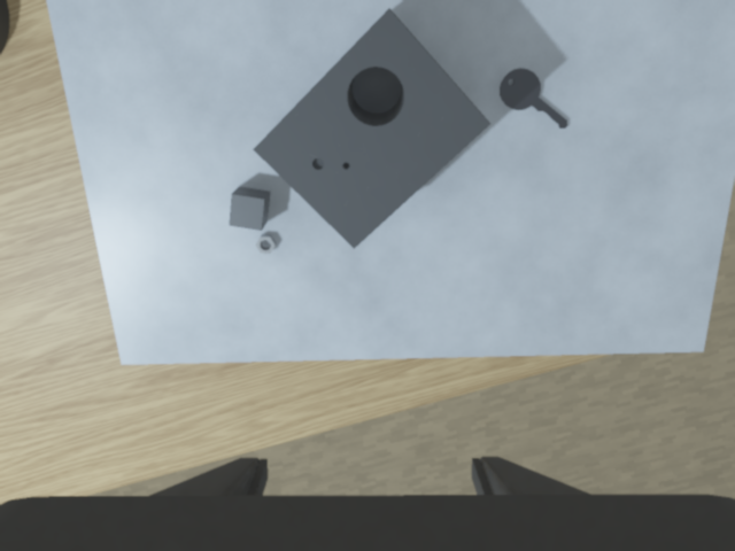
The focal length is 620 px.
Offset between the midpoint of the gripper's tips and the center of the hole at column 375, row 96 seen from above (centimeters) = 5.1
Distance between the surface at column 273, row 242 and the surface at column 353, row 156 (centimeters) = 11.5
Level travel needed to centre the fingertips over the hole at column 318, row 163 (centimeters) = 3.9
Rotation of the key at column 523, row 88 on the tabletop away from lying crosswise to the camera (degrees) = 27
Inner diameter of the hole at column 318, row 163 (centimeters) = 0.7
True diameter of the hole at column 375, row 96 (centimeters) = 3.4
